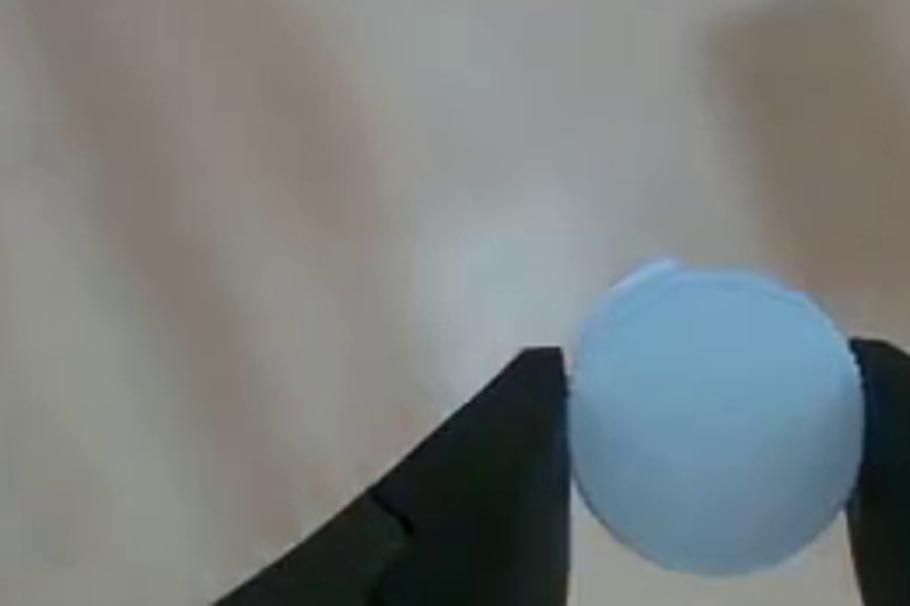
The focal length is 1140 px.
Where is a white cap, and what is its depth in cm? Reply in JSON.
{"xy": [715, 373], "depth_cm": 9.4}
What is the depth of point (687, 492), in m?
0.093
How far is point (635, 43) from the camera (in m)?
0.288
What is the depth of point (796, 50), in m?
0.283
